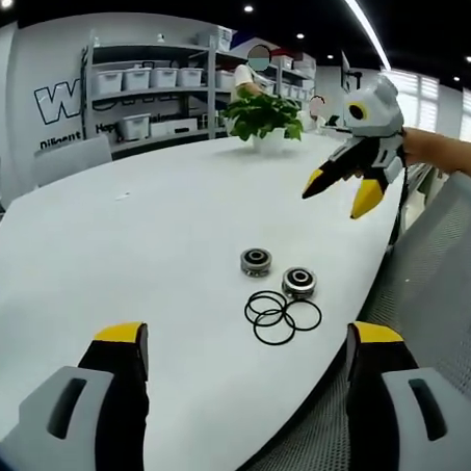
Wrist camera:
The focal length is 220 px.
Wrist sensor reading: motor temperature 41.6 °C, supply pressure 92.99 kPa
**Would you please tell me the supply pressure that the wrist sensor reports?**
The supply pressure is 92.99 kPa.

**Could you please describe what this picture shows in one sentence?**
A gripper's two yellow-tipped fingers are open over a white table with two metal bearings and some thin black rings on it, while another hand-held gripper, a leafy plant, people and storage shelves are visible beyond.

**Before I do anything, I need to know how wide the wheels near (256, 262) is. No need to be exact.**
4 centimetres

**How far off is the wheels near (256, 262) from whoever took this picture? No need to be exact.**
28 centimetres

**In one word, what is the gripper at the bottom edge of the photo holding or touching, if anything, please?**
Nothing

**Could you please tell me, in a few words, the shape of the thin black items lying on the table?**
Thin circular rings

